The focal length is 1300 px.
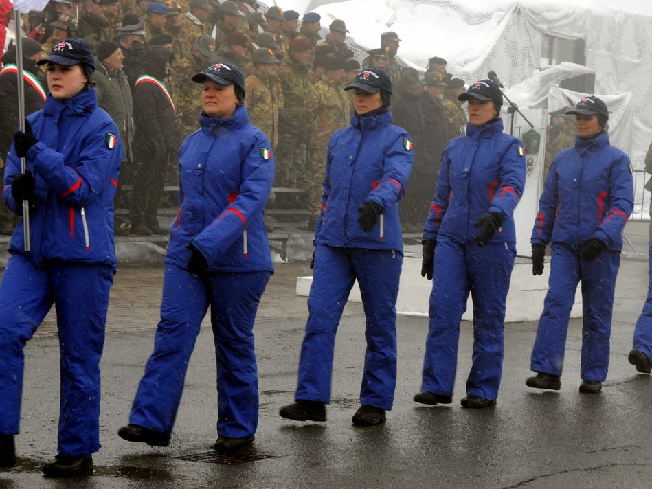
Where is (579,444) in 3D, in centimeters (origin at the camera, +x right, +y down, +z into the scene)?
(140, 110, 720)

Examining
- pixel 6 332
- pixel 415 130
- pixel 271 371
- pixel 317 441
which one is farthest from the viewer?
pixel 415 130

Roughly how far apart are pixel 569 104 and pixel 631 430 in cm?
1650

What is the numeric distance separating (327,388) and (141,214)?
8268mm

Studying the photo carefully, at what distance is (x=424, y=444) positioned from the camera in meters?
7.02

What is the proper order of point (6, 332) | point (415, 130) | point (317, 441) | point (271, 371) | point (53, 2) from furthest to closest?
point (415, 130) → point (53, 2) → point (271, 371) → point (317, 441) → point (6, 332)

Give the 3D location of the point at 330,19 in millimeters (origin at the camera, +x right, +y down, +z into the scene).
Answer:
(93, -4353, 25141)

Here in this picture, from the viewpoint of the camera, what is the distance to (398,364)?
985 centimetres

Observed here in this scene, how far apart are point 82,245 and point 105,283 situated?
234 millimetres

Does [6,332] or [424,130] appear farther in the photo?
[424,130]

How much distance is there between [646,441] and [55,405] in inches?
134

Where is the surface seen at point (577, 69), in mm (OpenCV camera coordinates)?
(4626, -3216, 23820)

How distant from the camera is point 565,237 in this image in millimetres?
9113

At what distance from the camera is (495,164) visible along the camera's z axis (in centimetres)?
825

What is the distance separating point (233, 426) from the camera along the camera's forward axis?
657 centimetres

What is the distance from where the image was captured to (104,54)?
1383cm

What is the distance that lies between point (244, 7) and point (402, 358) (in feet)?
30.8

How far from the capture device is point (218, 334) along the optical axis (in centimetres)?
661

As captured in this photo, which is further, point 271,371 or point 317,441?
point 271,371

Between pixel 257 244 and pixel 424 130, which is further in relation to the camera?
pixel 424 130

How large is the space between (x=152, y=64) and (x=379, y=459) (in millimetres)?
9299

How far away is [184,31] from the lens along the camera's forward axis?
16.4 meters

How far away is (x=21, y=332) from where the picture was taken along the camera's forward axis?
582 centimetres
